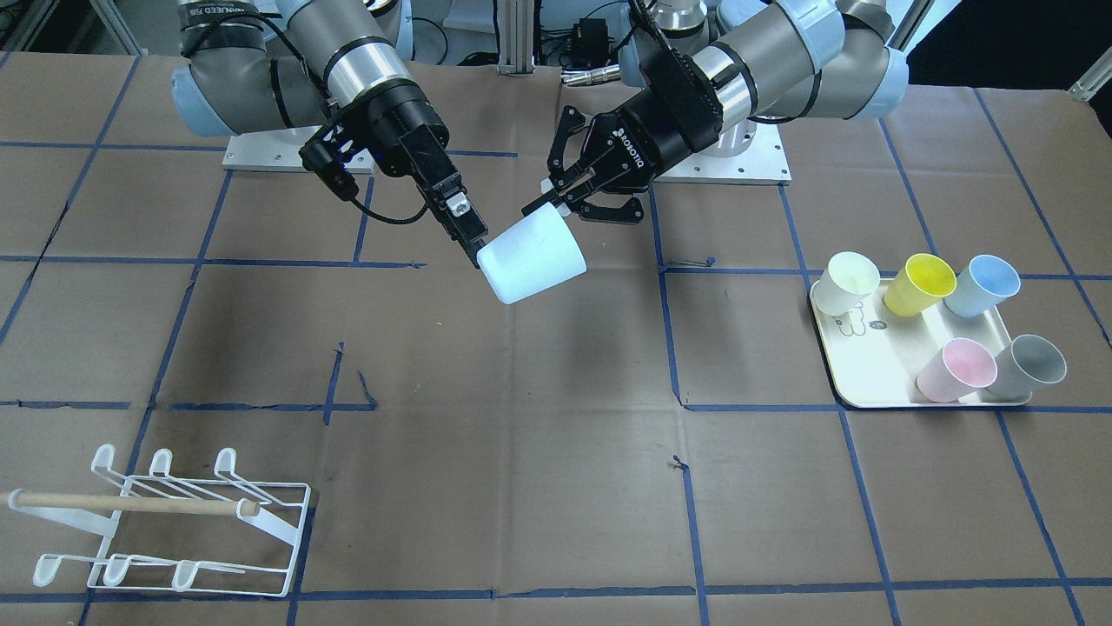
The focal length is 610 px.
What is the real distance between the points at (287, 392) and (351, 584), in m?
0.279
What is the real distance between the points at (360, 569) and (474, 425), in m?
0.224
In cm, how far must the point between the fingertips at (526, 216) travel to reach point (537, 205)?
1.5
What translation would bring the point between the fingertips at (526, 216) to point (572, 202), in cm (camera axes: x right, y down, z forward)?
4.3, -1.1, -1.1
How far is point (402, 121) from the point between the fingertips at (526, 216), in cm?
13.9
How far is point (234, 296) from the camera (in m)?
0.919
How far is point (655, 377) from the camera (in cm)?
88.6
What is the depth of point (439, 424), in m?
0.834
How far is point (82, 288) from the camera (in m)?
0.913
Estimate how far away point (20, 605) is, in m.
0.695
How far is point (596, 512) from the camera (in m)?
0.790
